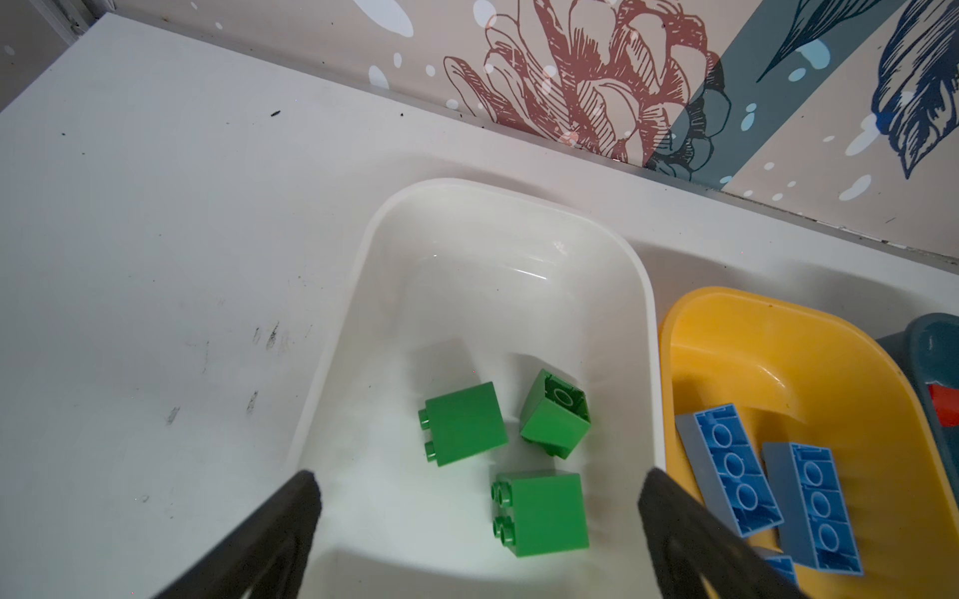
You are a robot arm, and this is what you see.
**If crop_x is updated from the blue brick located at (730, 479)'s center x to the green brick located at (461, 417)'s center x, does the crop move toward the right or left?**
left

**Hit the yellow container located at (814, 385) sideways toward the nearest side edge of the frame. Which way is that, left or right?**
right

